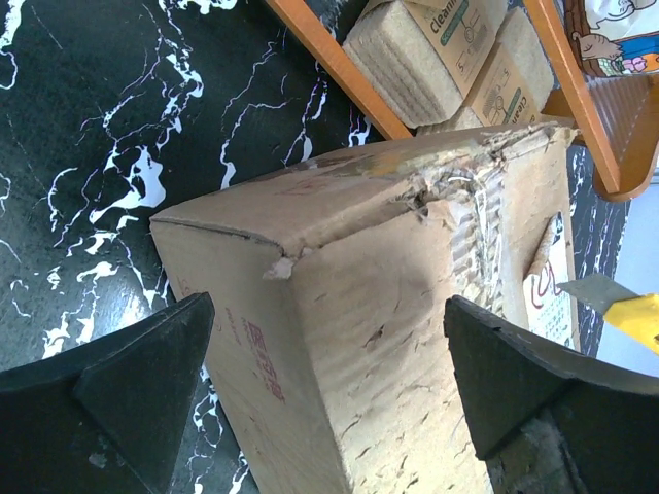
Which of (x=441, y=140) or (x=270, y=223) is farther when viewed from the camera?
(x=441, y=140)

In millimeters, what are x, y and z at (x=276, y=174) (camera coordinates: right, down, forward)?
(-38, -54, 282)

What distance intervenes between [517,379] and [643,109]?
0.41 m

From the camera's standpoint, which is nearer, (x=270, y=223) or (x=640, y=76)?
(x=270, y=223)

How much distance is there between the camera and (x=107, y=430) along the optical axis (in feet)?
0.27

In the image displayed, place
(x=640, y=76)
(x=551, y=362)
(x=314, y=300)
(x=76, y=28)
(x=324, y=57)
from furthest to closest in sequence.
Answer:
(x=640, y=76) > (x=324, y=57) > (x=76, y=28) > (x=314, y=300) > (x=551, y=362)

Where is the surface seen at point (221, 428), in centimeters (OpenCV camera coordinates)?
(-8.7, 14.1, 31.7)

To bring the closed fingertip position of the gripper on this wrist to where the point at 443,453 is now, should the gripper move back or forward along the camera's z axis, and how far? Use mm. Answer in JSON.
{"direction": "forward", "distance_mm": 25}

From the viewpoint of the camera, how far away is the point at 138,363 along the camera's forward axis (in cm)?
9.3

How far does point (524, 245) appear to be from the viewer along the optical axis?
197 millimetres

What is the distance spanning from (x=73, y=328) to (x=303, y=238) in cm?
20.4

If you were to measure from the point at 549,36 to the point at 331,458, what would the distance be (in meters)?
0.28

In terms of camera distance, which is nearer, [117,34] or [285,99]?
[117,34]

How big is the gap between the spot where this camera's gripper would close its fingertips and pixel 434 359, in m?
0.05

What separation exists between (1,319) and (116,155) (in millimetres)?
115

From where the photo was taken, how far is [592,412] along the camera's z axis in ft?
0.21

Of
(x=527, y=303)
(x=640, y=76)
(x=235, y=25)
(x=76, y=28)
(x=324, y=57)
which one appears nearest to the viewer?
(x=527, y=303)

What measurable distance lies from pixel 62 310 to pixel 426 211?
0.23 metres

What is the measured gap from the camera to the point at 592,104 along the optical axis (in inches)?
11.89

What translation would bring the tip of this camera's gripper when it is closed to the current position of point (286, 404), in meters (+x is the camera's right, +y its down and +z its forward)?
(-0.017, 0.045, 0.019)

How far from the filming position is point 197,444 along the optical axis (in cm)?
30.5

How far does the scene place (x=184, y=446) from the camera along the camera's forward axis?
0.30 metres

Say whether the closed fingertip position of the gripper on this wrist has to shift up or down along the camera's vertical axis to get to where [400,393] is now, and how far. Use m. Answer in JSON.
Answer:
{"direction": "down", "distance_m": 0.035}

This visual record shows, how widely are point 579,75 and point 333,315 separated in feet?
0.91

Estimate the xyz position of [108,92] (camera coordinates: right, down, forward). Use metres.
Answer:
(-0.138, -0.099, 0.247)

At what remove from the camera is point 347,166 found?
0.22 metres

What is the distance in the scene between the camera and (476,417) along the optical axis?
0.12m
